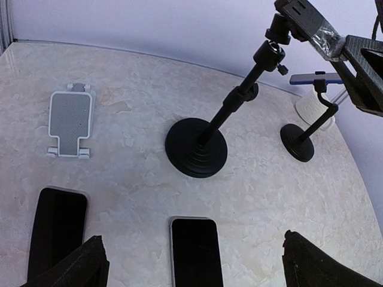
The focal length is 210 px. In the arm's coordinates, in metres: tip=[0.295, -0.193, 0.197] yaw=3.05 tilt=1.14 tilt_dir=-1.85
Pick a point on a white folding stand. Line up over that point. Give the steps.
White folding stand: at (70, 116)
Where the gripper would land: (140, 267)
Gap right in the image: about -0.132 m
Gap up in the image: about 0.182 m
Image right, in the arm's axes = (cos(yaw), sin(yaw)) = (cos(3.05), sin(3.05)) = (-0.996, 0.091)
Image up, in the arm's axes = (-sin(yaw), cos(yaw)) = (-0.091, -0.996)
Move = gap right * image right + gap up * image up = -0.132 * (-0.996, 0.091) + 0.182 * (-0.091, -0.996) = (0.115, -0.193) m
New position = tip + move = (0.295, -0.193) + (0.115, -0.193) = (0.410, -0.386) m
Length of the move = sqrt(0.115^2 + (-0.193)^2) = 0.225 m
Lined up before moving (within 0.02 m)? 0.225 >= 0.02, so no
